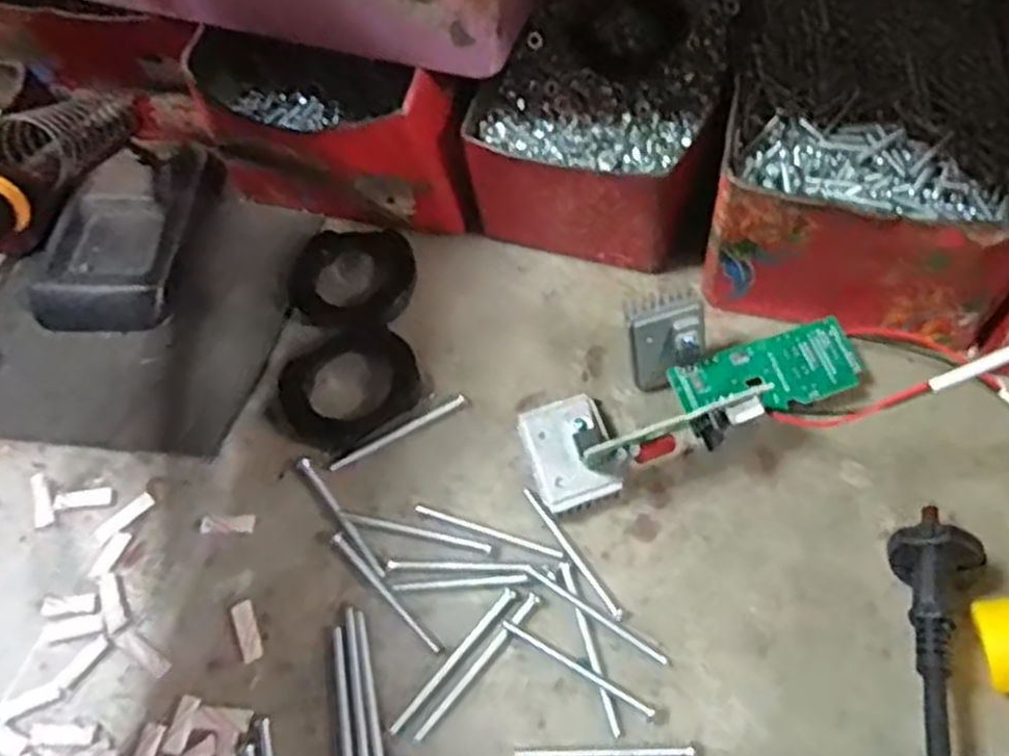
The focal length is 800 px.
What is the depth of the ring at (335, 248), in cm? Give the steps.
Edges: (288, 279), (415, 279)
True span ≈ 6.1 cm
Apparent span = 415 - 288 = 127 px
Distance = focal length * true span / apparent span = 800 * 6.1 / 127 = 38.4 cm
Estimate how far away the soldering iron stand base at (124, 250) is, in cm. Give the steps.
Edges: (171, 148), (95, 333)
True span ≈ 9.9 cm
Apparent span = sqrt((171 - 95)^2 + (333 - 148)^2) = 200 px
Distance = focal length * true span / apparent span = 800 * 9.9 / 200 = 39.6 cm
